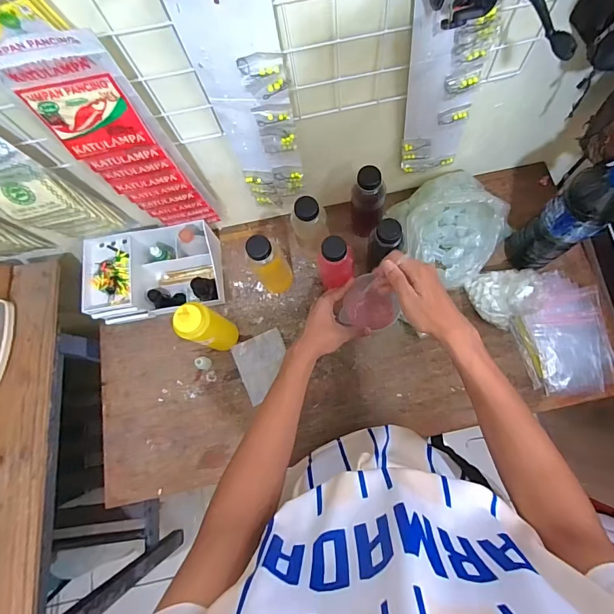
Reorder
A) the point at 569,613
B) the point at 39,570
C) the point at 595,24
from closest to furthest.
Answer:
the point at 569,613 → the point at 595,24 → the point at 39,570

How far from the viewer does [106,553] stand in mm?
1376

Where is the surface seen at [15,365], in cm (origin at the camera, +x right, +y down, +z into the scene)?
(-49.8, 9.7, 72.4)

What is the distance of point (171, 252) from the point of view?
806mm

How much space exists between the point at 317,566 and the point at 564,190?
0.561 m

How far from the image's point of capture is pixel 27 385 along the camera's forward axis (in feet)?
2.359

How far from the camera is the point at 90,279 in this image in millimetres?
743

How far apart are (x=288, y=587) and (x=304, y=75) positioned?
537mm

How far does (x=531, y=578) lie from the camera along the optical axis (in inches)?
11.81

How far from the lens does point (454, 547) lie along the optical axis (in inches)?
13.48

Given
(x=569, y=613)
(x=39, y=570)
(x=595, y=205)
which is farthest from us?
(x=39, y=570)

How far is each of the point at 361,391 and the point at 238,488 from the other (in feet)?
1.163

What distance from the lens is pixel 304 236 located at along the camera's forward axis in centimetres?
69.0

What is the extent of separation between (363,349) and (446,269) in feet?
0.738

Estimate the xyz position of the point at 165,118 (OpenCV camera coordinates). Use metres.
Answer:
(-0.184, -0.251, 0.517)

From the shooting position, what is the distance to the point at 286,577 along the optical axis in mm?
313

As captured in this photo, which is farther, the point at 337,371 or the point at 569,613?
the point at 337,371

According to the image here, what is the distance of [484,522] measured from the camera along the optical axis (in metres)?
0.382

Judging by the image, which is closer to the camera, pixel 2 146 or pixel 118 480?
pixel 2 146

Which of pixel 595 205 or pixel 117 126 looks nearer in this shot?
pixel 117 126

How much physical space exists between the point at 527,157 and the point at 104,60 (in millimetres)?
765

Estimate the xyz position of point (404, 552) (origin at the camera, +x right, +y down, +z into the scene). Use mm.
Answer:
(74, 182, 297)

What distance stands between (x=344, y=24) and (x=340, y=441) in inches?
21.97
